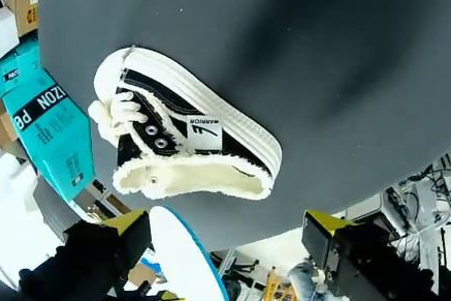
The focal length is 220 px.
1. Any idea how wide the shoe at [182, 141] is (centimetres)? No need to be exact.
About 13 cm
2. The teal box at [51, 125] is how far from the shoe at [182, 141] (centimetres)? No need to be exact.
About 37 cm
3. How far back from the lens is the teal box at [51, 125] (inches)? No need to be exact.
About 14 in
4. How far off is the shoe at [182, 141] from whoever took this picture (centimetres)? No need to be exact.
About 19 cm
